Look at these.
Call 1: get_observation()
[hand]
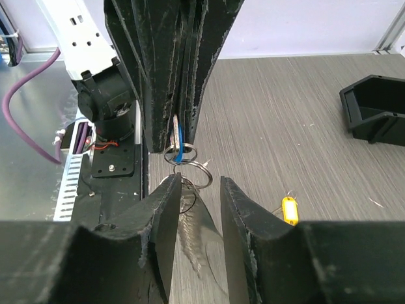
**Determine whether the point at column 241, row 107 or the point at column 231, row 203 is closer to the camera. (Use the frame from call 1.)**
It looks like the point at column 231, row 203 is nearer.

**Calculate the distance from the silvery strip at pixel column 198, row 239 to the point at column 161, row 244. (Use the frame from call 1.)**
Looks like 30.2 centimeters.

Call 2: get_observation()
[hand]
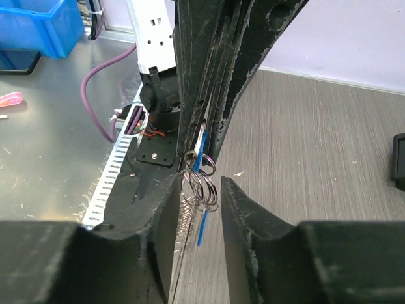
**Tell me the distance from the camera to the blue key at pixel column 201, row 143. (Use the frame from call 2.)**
Approximately 12.5 centimeters.

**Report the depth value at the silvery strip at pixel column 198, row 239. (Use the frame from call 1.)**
Around 36.8 centimeters.

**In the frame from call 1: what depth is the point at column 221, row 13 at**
9.4 centimeters from the camera.

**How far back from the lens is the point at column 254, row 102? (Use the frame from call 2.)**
The point at column 254, row 102 sits about 58.1 centimeters away.

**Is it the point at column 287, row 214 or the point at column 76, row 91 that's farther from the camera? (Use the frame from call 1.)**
The point at column 76, row 91 lies farther out.

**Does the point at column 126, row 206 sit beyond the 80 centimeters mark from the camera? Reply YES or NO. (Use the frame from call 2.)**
NO

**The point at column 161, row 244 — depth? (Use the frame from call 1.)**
Close to 8.2 centimeters.

